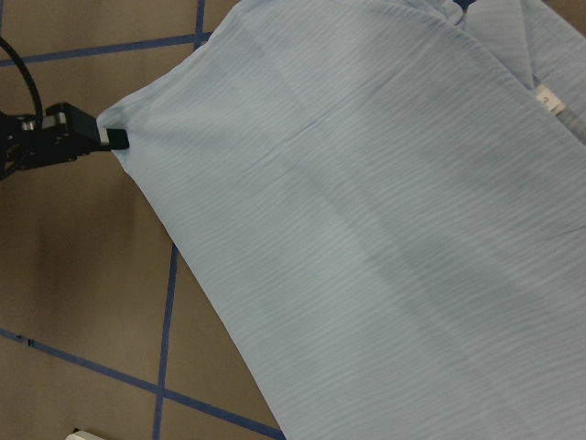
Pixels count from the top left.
nearer the camera, the spot at [146, 283] or the spot at [283, 146]: The spot at [283, 146].
nearer the camera, the spot at [108, 152] or the spot at [443, 93]: The spot at [443, 93].
nearer the camera, the spot at [51, 286] or the spot at [163, 369]: The spot at [163, 369].
the spot at [536, 373] range from camera: 0.313 m.
distance between the spot at [536, 373] and the spot at [163, 369]: 0.365 m.
